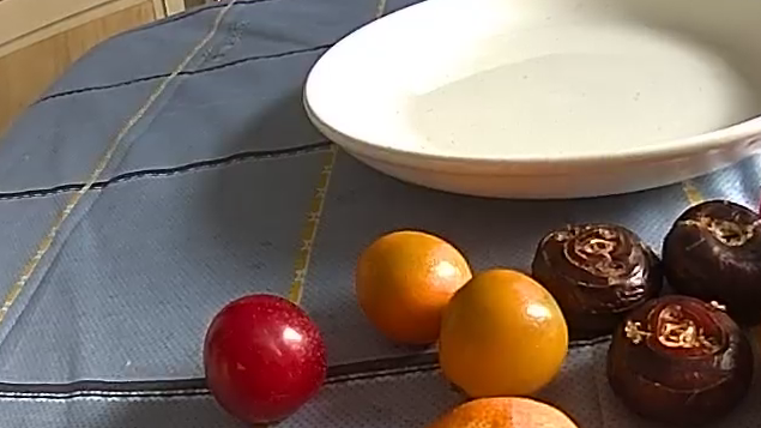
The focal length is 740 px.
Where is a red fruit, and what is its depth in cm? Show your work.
Position in the image: (261, 342)
Edges: (227, 304), (296, 408)
Span in the image = √((296 - 227)² + (408 - 304)²) = 125 px
Real span ≈ 3.9 cm
Depth = focal length × real span / span in the image = 740 × 3.9 / 125 = 23.1 cm
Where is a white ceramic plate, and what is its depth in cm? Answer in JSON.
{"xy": [561, 83], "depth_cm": 36.9}
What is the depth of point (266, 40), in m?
0.529
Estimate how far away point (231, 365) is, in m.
0.214
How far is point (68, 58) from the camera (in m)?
1.133
